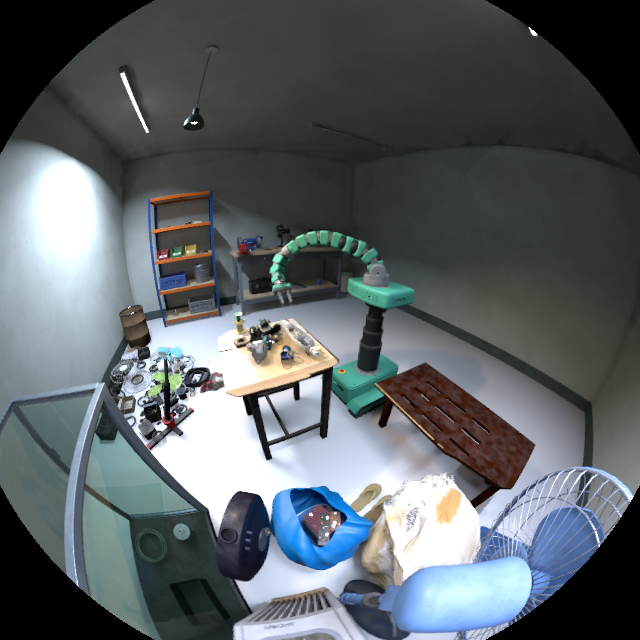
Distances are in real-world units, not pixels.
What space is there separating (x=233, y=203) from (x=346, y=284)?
8.084 feet

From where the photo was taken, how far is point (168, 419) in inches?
44.09

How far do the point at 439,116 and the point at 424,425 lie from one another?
2659 millimetres

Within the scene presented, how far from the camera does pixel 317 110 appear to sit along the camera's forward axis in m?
1.525

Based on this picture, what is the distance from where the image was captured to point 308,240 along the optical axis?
4.126ft

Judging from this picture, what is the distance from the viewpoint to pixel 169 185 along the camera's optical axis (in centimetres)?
219.8

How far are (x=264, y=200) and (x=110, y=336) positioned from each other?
9.607 ft

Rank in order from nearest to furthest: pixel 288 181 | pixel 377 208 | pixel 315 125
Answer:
pixel 315 125
pixel 288 181
pixel 377 208

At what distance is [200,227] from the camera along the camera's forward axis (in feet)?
8.925

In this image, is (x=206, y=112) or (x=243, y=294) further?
(x=243, y=294)

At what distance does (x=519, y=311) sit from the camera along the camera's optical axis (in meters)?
1.730

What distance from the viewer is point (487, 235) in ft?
6.234

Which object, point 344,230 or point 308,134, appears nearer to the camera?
point 308,134

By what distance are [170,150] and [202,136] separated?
65.0cm

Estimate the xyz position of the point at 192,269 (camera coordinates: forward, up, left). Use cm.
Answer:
(289.8, 78.1, 197.2)

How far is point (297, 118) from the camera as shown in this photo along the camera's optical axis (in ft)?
5.594

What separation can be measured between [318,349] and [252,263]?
2.233 meters

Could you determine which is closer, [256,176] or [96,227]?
[96,227]

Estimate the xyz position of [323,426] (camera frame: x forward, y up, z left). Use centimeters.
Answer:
(120.3, -64.3, -2.1)

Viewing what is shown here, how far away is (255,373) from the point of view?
0.885 metres

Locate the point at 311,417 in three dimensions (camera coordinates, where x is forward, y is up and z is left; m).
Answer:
(1.434, -0.691, 0.060)

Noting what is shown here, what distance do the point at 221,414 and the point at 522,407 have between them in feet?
8.629

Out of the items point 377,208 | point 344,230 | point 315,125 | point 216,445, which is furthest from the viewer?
point 344,230
